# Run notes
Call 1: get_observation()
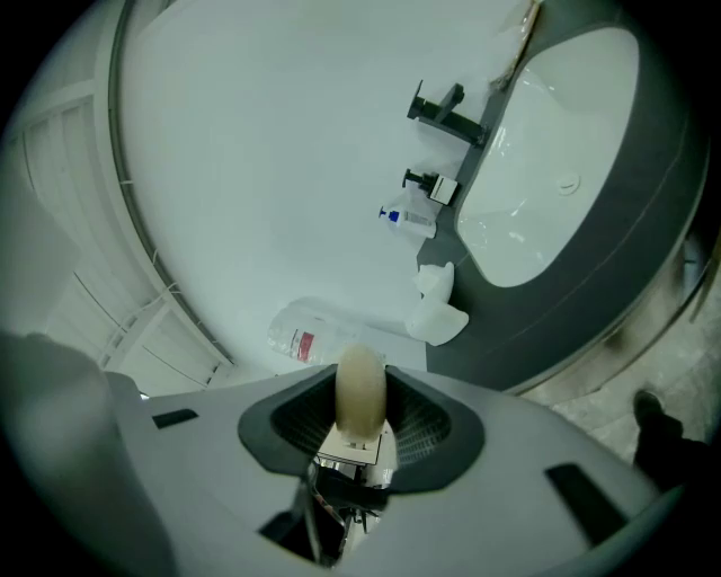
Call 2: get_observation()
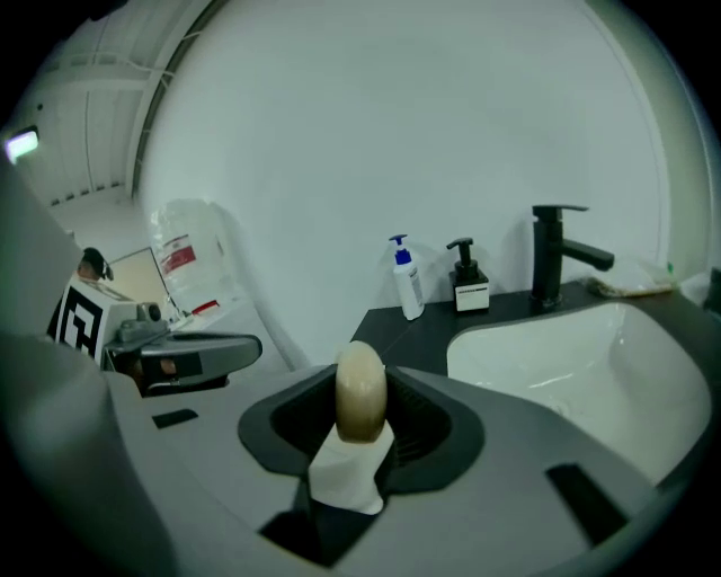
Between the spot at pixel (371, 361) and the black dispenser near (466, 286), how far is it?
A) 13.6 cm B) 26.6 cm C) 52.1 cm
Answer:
B) 26.6 cm
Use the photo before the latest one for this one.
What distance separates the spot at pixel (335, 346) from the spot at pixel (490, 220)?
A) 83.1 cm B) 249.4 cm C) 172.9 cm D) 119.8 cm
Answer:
A) 83.1 cm
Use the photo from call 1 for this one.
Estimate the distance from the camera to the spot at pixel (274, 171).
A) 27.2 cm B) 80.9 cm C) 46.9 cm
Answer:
C) 46.9 cm
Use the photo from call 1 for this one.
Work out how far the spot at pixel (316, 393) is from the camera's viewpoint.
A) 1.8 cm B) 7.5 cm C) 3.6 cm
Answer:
B) 7.5 cm
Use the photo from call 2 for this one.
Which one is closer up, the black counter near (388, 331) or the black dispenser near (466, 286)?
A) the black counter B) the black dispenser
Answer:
B) the black dispenser
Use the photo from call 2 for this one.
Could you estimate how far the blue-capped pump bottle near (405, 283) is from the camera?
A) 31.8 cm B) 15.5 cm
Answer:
A) 31.8 cm
